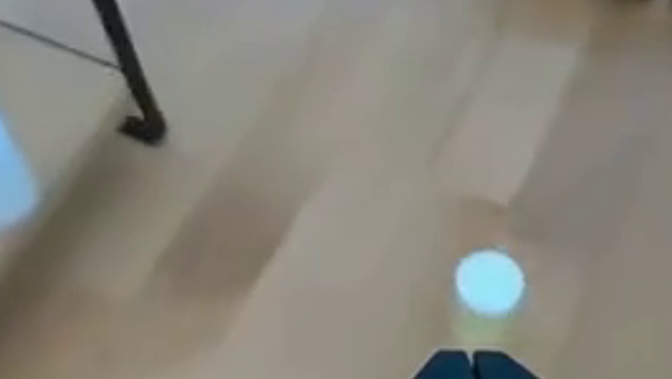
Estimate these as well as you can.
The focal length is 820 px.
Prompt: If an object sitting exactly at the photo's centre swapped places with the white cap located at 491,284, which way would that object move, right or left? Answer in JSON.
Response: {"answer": "right"}

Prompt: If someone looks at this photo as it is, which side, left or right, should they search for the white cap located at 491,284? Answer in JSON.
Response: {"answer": "right"}

